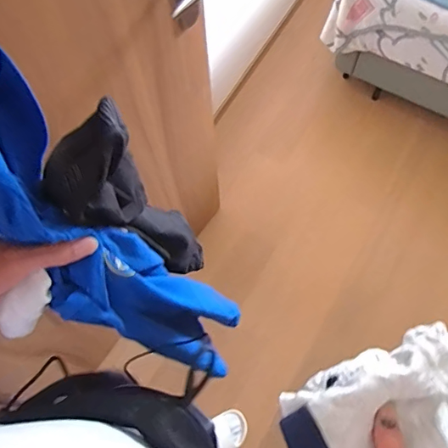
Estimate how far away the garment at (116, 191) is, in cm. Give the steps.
Edge pixels: (99, 102), (201, 268)
True span ≈ 22.6 cm
Apparent span = √((201 − 99)² + (268 − 102)²) = 195 px
Focal length ≈ 480 px
Depth = focal length × true span ÷ apparent span = 480 × 22.6 ÷ 195 = 55.6 cm
